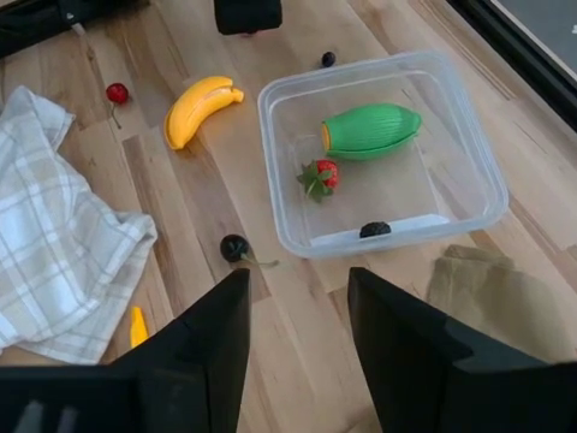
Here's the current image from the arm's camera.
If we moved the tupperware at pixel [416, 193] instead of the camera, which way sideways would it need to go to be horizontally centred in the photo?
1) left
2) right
1) left
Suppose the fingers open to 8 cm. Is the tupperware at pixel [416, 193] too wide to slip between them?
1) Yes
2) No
1) Yes
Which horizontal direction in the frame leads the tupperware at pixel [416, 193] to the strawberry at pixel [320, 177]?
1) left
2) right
1) left
